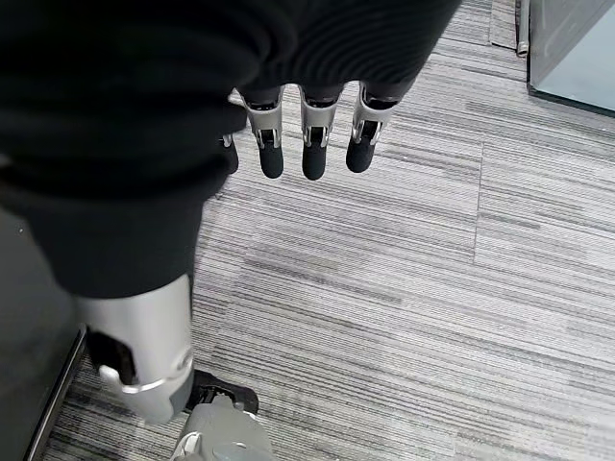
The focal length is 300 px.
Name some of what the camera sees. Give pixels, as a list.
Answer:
- grey striped carpet [403,318]

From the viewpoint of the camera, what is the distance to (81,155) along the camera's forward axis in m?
0.049

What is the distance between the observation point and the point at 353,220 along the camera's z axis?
25.46 inches

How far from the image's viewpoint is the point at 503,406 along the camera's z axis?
540mm

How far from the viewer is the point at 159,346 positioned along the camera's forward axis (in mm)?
83

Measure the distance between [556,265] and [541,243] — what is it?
2.03 inches

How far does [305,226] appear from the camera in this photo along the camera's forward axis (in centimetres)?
64.3

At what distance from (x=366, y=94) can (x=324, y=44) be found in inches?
1.60

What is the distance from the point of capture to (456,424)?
53.3 centimetres

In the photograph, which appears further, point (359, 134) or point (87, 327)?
point (359, 134)

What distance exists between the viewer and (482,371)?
55.8cm

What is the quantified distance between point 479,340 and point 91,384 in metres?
0.721

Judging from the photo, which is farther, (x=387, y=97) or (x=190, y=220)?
(x=387, y=97)

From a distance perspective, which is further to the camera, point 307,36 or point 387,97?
point 387,97

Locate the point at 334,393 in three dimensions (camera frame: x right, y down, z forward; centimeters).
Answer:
(7.5, 26.7, 54.7)

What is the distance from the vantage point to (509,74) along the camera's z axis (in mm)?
759

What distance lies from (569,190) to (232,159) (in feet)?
2.837

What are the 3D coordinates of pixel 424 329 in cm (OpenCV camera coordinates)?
(25.0, 16.2, 58.0)
